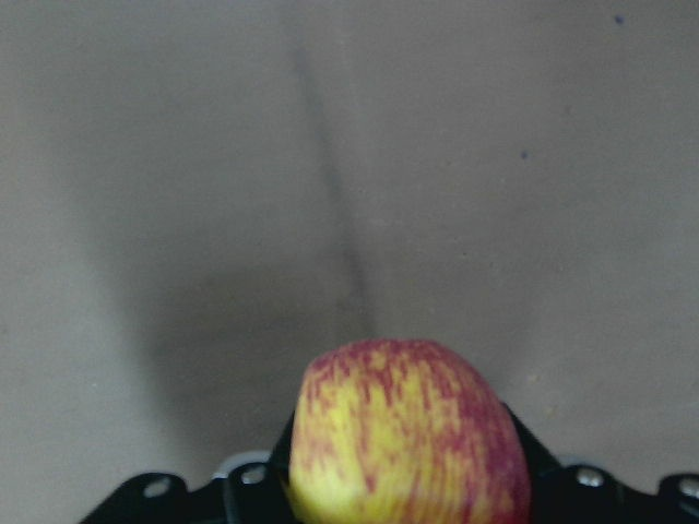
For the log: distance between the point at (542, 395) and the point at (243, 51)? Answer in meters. 0.144m
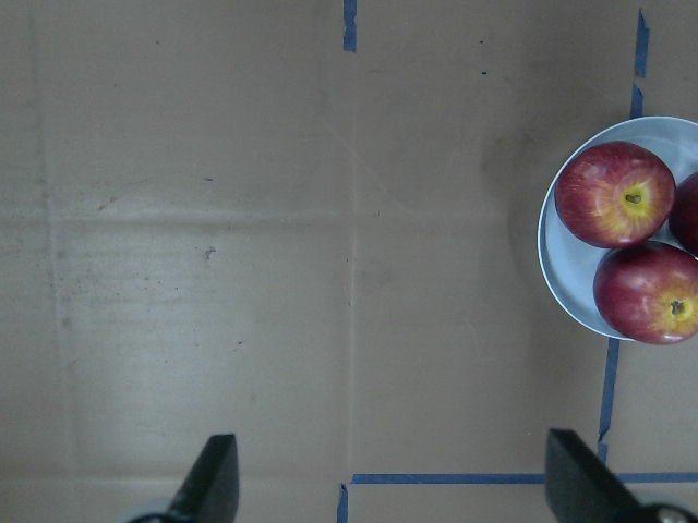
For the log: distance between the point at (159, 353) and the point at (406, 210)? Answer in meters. 0.244m
